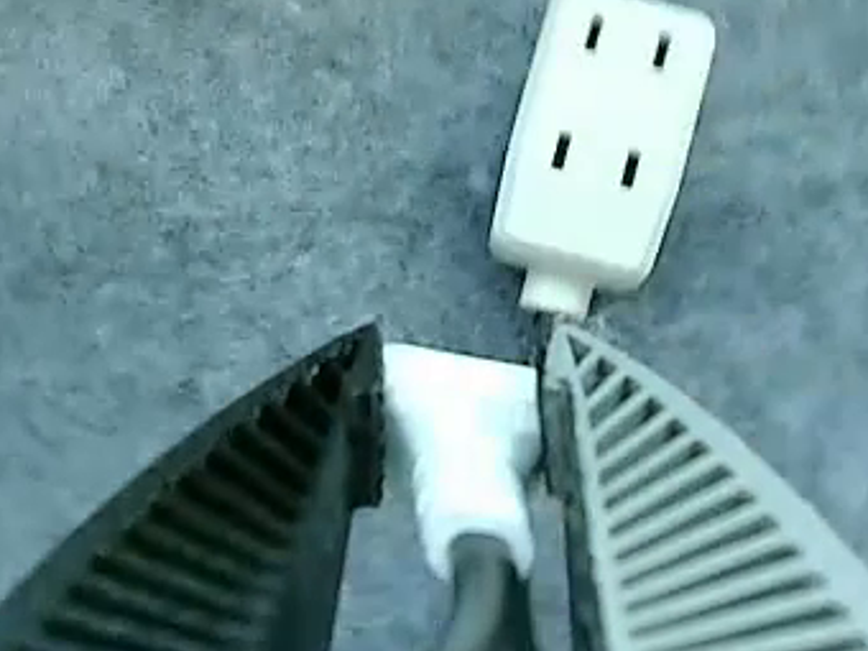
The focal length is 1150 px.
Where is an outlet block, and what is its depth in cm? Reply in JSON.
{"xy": [606, 139], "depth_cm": 19.6}
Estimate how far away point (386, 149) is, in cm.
21.4
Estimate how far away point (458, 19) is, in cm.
22.1
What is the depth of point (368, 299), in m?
0.207
